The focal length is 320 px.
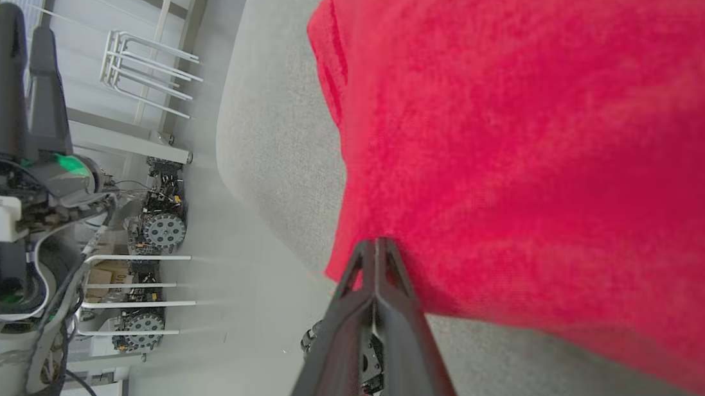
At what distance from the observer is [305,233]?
0.766 feet

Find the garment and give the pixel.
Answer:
[535,123]

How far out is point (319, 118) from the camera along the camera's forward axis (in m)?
0.237

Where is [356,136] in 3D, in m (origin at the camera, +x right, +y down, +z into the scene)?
(0.002, -0.027, 0.136)

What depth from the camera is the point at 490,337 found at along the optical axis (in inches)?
4.59

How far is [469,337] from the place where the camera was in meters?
0.124

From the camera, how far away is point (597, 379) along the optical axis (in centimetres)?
8.9

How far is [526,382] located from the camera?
10.5 centimetres

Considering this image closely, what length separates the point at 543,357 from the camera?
0.334 ft

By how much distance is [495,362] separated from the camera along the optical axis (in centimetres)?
11.4
